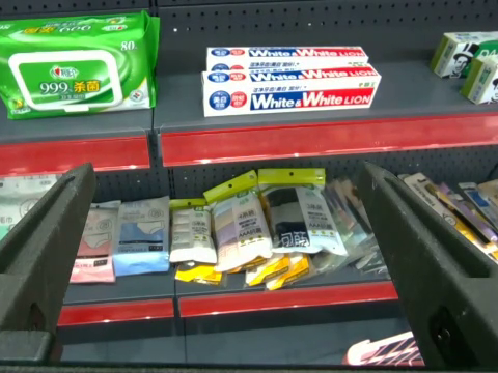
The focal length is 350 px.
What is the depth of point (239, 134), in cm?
39.0
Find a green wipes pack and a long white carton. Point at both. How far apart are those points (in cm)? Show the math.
Green wipes pack: at (71, 63), depth ≈ 36.5 cm
Long white carton: at (242, 92), depth ≈ 38.5 cm
Difference across the image ≈ 18.6 cm
Depth difference = 38.5 − 36.5 = 2.0 cm
Total distance = √(difference across the image² + depth difference²) = √(18.6² + 2.0²) = 18.7 cm
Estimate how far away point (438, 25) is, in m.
0.609
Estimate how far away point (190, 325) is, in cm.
96.1
